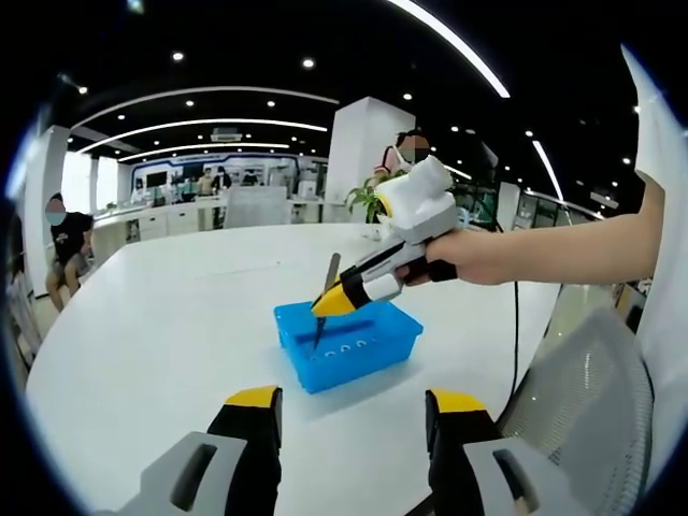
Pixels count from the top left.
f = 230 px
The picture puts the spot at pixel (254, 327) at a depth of 33.0 cm.
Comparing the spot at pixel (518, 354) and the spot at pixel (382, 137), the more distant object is the spot at pixel (382, 137).
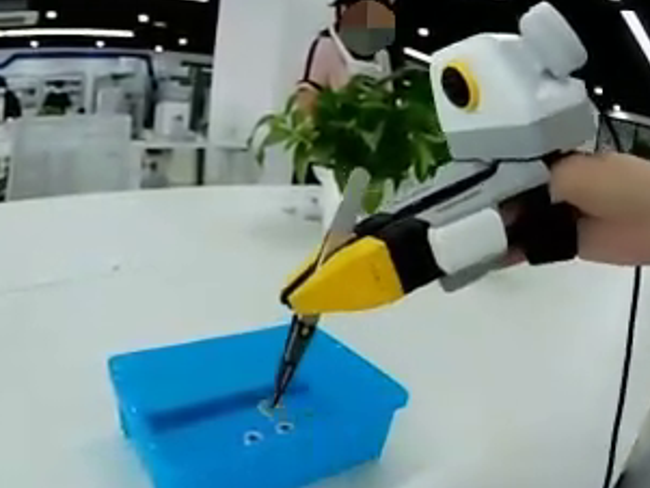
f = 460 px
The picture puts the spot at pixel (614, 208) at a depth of 19.8 cm.
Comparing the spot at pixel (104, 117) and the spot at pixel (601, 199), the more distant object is the spot at pixel (104, 117).
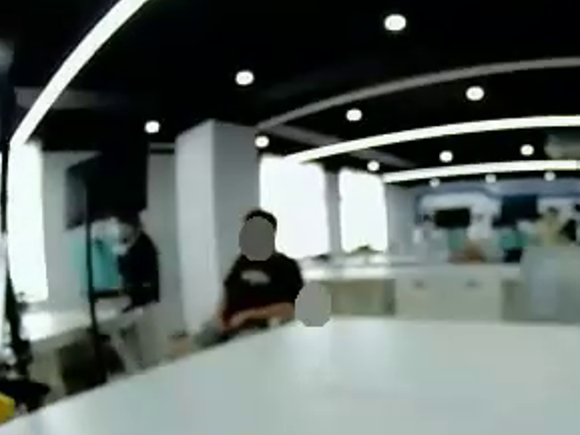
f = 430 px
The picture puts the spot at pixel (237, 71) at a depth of 373.8 cm.
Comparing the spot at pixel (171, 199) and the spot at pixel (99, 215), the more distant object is the spot at pixel (171, 199).
